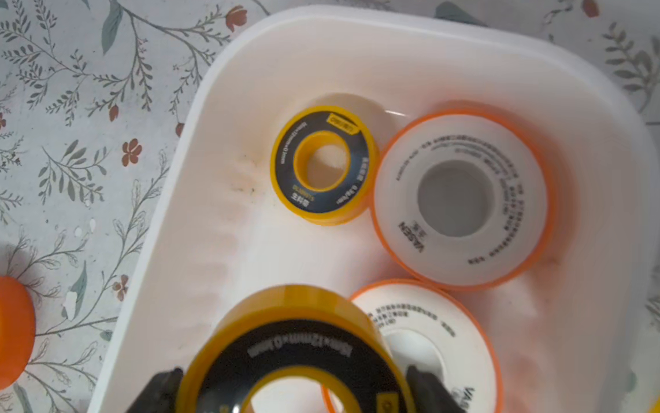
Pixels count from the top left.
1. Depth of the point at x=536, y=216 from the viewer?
16.5 cm
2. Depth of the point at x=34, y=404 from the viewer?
24.0 cm
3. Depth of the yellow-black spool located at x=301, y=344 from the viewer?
8.3 cm
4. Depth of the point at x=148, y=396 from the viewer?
7.9 cm
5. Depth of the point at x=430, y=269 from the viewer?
17.2 cm
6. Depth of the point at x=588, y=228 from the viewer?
14.8 cm
